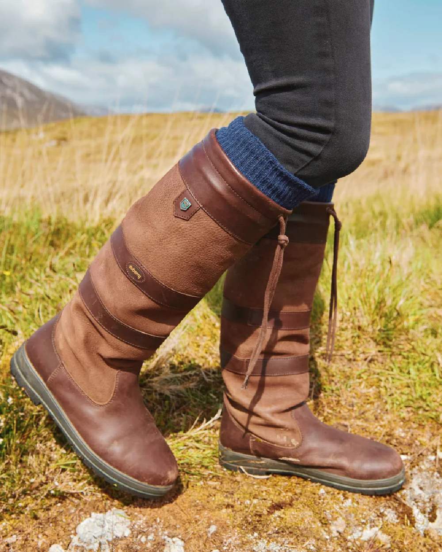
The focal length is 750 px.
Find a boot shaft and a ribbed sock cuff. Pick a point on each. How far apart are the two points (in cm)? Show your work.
Boot shaft: pixel (280, 331), depth ≈ 110.7 cm
Ribbed sock cuff: pixel (262, 165), depth ≈ 93.2 cm
Difference across the image ≈ 22.3 cm
Depth difference = 110.7 − 93.2 = 17.5 cm
Distance = √(difference across the image² + depth difference²) = √(22.3² + 17.5²) = 28.3 cm
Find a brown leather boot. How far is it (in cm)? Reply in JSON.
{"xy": [141, 315], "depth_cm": 99.6}
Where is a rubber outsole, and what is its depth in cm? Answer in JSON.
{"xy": [308, 474], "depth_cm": 111.6}
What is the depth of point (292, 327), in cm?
111.5
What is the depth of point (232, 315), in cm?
111.6
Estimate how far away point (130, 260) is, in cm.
98.7
